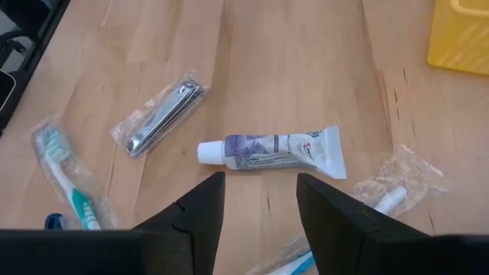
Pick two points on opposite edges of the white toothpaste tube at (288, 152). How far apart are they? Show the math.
True size ≈ 9.7 cm
Opposite edges: (197, 152), (341, 152)
Apparent size = 341 - 197 = 144 px
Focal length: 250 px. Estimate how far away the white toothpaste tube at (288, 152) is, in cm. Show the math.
Distance = focal length × true size / apparent size = 250 × 9.7 / 144 = 16.8 cm
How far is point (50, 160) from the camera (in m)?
0.199
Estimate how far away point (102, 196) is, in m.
0.188
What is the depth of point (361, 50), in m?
0.213
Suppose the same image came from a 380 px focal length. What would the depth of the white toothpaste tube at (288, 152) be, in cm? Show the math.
Distance = focal length × true size / apparent size = 380 × 9.7 / 144 = 25.6 cm
